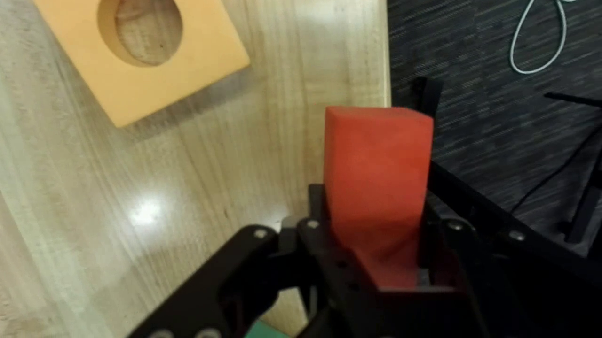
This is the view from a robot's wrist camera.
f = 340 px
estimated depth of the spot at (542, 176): 140.7 centimetres
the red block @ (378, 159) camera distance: 13.2 centimetres
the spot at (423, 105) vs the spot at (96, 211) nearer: The spot at (96, 211)
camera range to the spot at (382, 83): 20.7 centimetres
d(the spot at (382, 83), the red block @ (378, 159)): 9.1 centimetres
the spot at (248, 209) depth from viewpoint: 22.5 centimetres
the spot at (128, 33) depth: 18.1 centimetres
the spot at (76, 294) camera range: 22.8 centimetres
